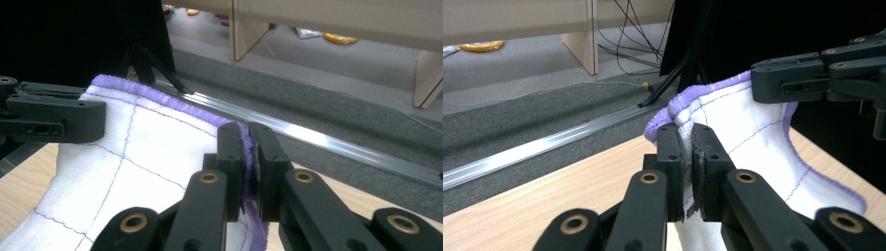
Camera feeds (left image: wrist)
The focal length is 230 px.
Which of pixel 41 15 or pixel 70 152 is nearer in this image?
pixel 70 152

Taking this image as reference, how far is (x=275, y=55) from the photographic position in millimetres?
1726

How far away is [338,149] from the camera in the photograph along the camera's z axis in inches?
43.99

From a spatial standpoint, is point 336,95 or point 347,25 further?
point 336,95

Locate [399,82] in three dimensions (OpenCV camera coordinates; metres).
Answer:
(1.138, -0.276, 1.435)

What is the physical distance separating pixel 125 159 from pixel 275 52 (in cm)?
178.8

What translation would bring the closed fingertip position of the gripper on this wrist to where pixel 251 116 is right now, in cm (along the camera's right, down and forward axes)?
(16.5, -5.7, 119.5)

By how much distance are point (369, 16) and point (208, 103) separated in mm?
959

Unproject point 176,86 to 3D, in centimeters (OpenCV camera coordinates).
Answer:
(-28.6, -24.9, 144.9)

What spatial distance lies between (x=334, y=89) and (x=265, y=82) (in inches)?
17.04

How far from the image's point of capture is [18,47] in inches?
34.86

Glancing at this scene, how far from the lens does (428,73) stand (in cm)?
126.7

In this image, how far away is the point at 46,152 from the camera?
0.425m

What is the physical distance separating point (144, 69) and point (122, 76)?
148 mm

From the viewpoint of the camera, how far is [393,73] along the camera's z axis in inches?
58.96

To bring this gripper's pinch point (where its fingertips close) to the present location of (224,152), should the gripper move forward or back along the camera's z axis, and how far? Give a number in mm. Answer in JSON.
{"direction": "back", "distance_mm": 35}

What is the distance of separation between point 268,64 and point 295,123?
0.589 m

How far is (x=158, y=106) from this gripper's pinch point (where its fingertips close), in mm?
53

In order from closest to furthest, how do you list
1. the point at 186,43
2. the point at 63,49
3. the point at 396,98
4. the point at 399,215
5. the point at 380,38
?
the point at 399,215
the point at 63,49
the point at 380,38
the point at 396,98
the point at 186,43

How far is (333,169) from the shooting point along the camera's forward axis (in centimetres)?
106.7

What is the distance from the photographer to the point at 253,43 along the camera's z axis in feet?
5.911

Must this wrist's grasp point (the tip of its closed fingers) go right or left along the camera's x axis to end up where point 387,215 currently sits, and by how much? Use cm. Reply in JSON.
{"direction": "right", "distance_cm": 3.0}

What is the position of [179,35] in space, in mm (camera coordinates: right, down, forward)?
(-381, -823, 2065)

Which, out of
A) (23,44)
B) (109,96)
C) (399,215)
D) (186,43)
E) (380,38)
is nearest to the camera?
(399,215)

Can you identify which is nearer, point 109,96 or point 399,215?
point 399,215

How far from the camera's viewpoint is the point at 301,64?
1.630m

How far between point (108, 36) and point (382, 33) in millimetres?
1434
